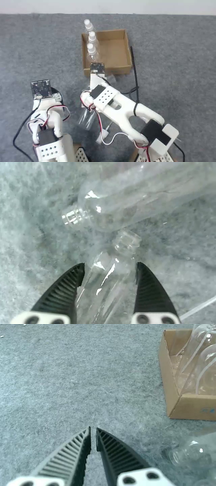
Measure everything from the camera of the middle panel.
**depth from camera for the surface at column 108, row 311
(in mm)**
164 millimeters

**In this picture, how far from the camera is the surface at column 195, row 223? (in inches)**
4.8 inches

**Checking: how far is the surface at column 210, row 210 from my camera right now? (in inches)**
4.6 inches

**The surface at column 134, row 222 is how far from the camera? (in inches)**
5.3 inches

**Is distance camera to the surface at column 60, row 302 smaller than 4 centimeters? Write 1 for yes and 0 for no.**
0

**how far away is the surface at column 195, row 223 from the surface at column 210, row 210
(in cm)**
1.3 centimeters

